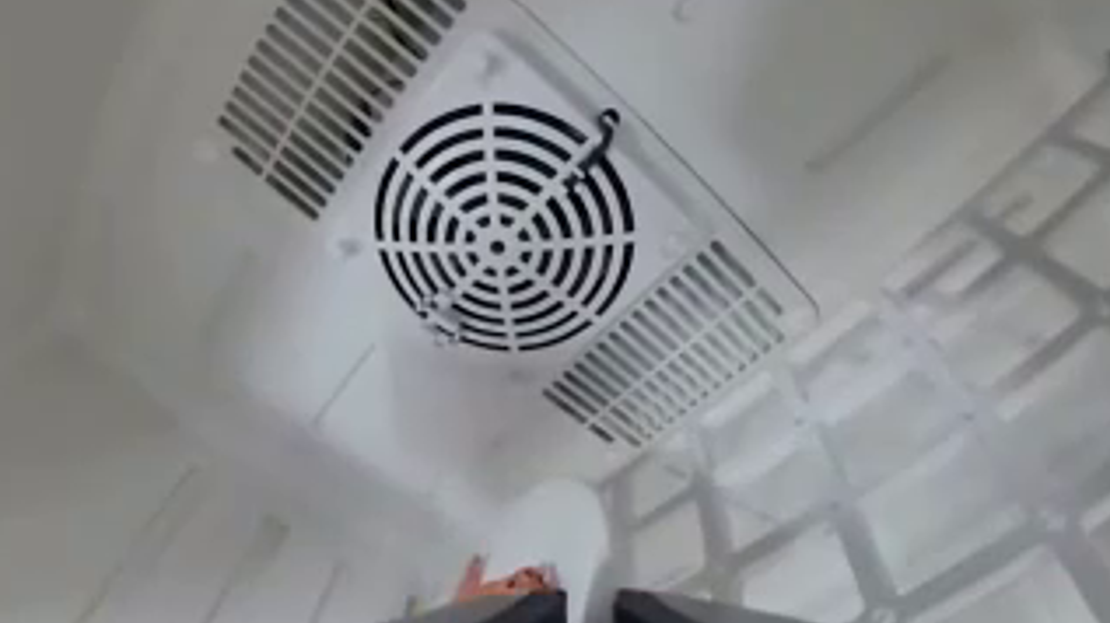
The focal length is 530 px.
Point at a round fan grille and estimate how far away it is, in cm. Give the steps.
Position in the image: (505, 246)
Endpoints: (376, 227), (632, 227)
Apparent span = 632 − 376 = 256 px
Actual span ≈ 7.7 cm
Distance from the camera = focal length × actual span / apparent span = 530 × 7.7 / 256 = 15.9 cm
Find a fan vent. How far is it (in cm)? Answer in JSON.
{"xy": [365, 8], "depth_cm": 12.7}
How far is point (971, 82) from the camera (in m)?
0.13
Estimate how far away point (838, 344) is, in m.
0.18
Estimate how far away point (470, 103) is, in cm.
13.5
